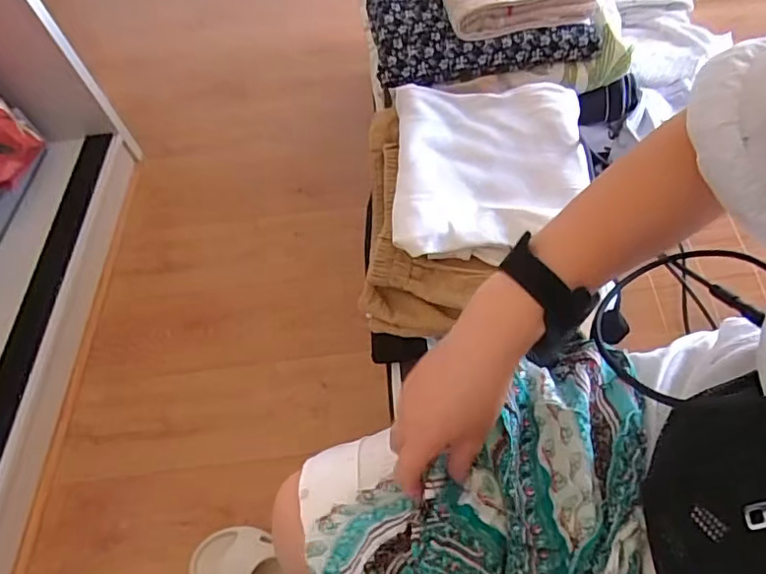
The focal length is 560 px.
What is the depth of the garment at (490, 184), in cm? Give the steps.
Edge pixels: (396, 173), (589, 173)
Real size ~ 18.7 cm
Size in pixels = 589 - 396 = 193 px
Distance from the camera = focal length * real size / size in pixels = 560 * 18.7 / 193 = 54.3 cm
